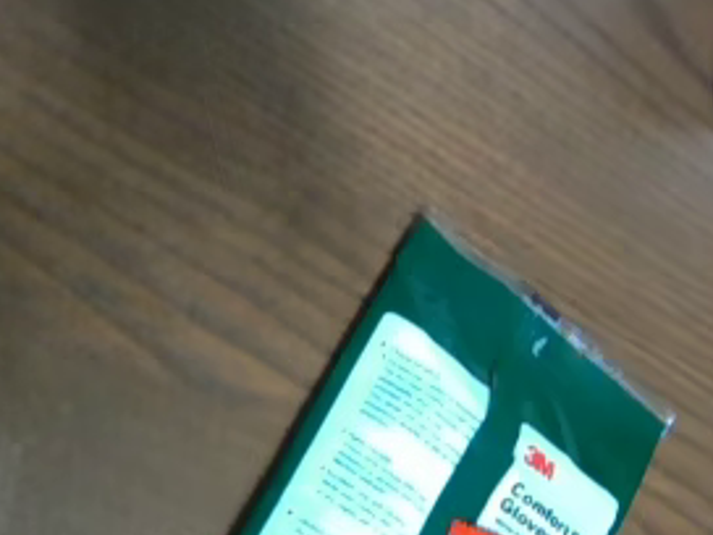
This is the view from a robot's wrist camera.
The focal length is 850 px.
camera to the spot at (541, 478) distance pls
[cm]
The depth is 33.0 centimetres.

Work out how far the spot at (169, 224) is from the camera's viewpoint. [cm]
I'd say 28.8 centimetres.

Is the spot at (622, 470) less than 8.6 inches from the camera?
No

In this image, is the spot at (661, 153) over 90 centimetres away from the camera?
No

